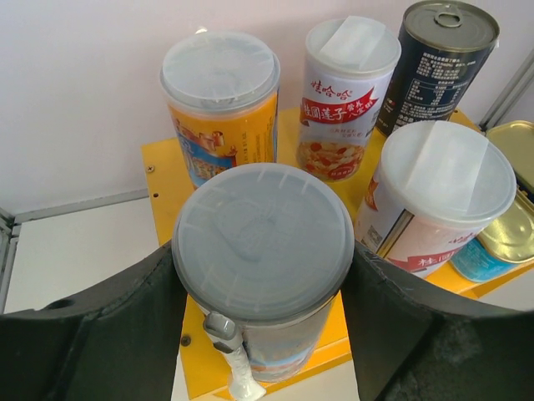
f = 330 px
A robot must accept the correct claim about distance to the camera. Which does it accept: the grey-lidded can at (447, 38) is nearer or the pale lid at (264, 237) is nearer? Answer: the pale lid is nearer
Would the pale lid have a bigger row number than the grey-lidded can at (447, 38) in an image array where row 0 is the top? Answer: yes
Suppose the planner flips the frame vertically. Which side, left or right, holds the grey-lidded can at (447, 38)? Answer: right
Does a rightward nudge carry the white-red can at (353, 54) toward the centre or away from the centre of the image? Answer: away from the centre
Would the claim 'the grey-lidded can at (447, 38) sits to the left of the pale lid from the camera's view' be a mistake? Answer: yes
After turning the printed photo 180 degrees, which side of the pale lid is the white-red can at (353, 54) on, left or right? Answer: left
